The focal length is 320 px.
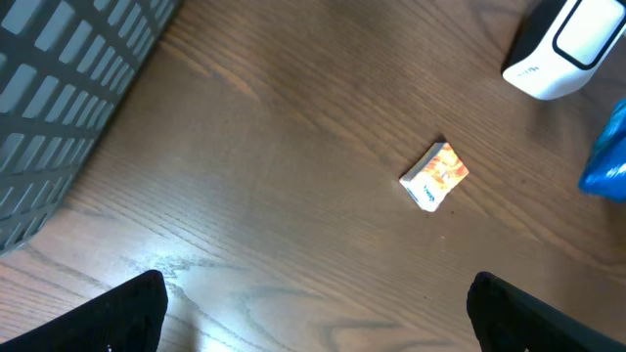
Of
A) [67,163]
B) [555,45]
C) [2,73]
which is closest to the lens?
[2,73]

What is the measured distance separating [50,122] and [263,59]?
0.21m

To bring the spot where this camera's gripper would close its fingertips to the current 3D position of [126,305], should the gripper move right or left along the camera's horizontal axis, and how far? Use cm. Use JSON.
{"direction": "left", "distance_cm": 4.5}

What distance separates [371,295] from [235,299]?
0.17 metres

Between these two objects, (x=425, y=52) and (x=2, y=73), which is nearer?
(x=2, y=73)

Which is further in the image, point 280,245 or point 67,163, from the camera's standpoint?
point 280,245

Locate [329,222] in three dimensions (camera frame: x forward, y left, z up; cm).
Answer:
(38.8, -1.7, -5.5)

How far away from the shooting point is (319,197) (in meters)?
0.38

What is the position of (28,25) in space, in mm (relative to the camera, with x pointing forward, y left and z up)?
(191, 174, 92)

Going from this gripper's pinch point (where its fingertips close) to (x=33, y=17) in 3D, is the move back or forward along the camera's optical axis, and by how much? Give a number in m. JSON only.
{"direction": "forward", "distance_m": 0.096}

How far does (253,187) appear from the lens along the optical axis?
14.42 inches

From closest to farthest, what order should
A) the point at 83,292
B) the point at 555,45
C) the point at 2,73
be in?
the point at 2,73 → the point at 83,292 → the point at 555,45

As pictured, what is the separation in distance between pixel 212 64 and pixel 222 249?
0.685 feet

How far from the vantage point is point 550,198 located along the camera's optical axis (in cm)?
46.6

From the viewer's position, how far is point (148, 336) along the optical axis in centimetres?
8.7

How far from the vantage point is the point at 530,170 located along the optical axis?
0.46 meters

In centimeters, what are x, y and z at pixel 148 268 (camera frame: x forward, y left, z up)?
(34.2, 18.2, -9.9)

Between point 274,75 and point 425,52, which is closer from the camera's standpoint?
point 274,75

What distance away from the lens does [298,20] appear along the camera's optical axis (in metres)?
0.37

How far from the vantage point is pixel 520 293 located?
7.6cm

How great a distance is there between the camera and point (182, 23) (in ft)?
1.13

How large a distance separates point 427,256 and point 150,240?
340 millimetres

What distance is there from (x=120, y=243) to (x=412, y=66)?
401 mm

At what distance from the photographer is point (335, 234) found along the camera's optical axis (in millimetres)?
390

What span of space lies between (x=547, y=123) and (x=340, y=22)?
337 millimetres

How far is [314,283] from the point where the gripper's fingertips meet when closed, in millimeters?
306

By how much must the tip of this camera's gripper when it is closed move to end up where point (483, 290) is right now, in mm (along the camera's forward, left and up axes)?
(-9, -47, 2)
